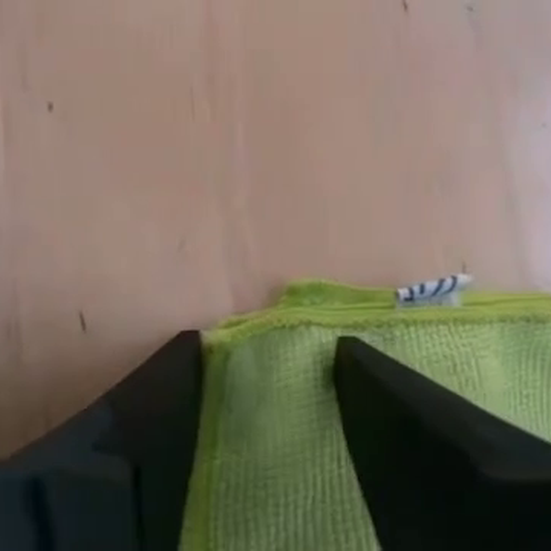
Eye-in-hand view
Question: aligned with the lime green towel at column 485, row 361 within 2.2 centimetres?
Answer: Nope.

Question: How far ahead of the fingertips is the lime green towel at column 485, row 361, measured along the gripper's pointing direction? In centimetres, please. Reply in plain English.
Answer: 1.0 centimetres ahead.

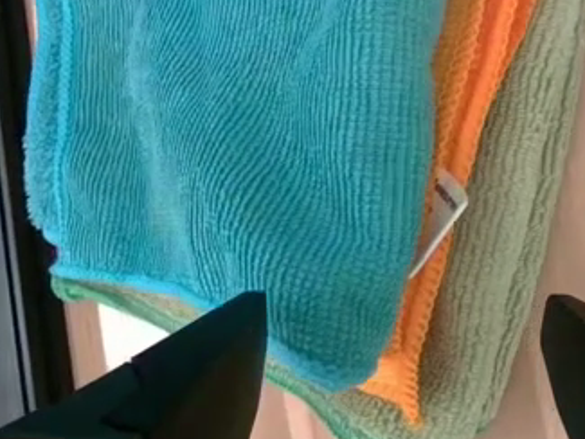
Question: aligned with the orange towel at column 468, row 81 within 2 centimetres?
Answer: Nope.

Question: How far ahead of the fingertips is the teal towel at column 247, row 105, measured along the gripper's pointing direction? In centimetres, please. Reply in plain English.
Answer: 5.0 centimetres ahead.

